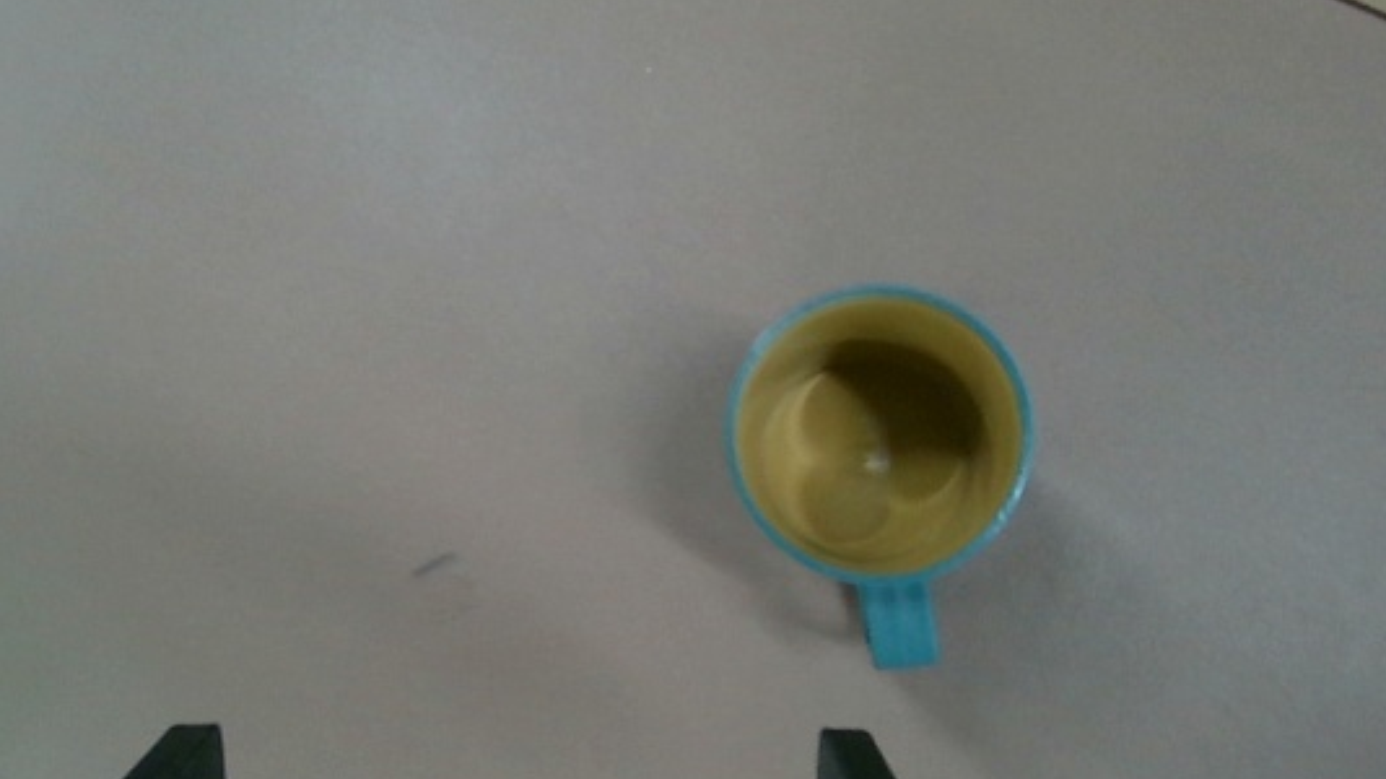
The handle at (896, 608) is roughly 0.019 meters across.
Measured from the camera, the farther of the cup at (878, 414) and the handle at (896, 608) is the cup.
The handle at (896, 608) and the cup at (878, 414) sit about 0.105 meters from each other.
